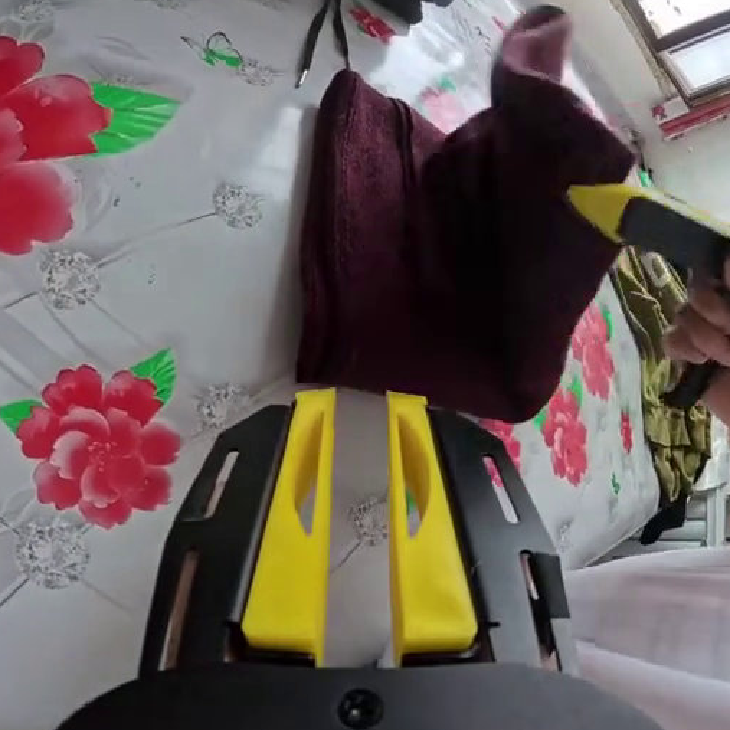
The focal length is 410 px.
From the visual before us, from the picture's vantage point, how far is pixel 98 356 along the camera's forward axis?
179 millimetres

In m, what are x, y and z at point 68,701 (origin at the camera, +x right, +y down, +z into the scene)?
(-0.142, 0.155, 0.115)

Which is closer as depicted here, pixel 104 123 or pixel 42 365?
pixel 42 365

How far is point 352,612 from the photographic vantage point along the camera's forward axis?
0.747 feet

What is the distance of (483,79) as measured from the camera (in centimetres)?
60.0

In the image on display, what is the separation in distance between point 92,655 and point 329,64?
0.493 m

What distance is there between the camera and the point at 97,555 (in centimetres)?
15.1

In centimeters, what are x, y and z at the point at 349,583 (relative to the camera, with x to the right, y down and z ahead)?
(-1.0, 13.8, 23.2)

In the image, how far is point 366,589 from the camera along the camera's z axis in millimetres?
239

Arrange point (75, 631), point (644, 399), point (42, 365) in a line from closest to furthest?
point (75, 631), point (42, 365), point (644, 399)

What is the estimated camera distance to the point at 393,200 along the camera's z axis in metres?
0.305

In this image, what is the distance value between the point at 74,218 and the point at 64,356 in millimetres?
78

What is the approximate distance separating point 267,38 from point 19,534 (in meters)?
0.418

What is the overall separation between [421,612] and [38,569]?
0.179 m

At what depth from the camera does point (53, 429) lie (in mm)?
157

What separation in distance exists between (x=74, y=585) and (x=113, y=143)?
0.245m

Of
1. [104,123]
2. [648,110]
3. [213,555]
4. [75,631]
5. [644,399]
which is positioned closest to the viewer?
[213,555]

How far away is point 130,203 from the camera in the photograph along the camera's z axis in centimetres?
20.2

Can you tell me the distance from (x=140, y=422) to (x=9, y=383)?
0.230 feet

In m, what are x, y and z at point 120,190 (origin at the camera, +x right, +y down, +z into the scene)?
(-0.142, -0.103, 0.199)

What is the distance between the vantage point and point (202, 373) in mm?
212

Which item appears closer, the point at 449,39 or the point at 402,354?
the point at 402,354

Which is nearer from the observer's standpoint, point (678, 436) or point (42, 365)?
point (42, 365)
